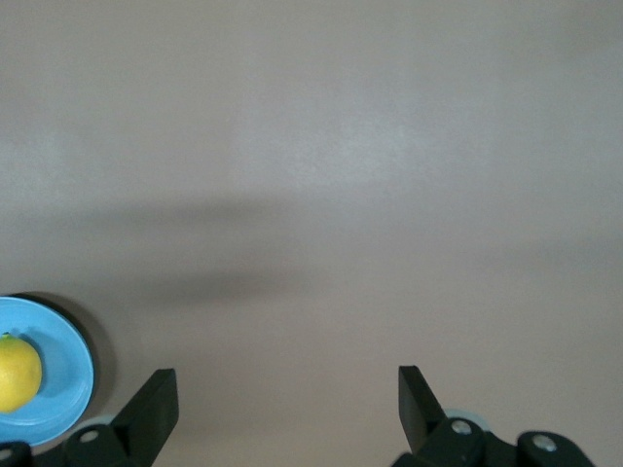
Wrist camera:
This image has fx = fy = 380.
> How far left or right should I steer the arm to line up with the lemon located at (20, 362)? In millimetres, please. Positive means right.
-332
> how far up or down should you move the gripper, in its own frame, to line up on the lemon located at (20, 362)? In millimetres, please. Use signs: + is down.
122
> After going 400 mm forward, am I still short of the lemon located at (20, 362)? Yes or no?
No
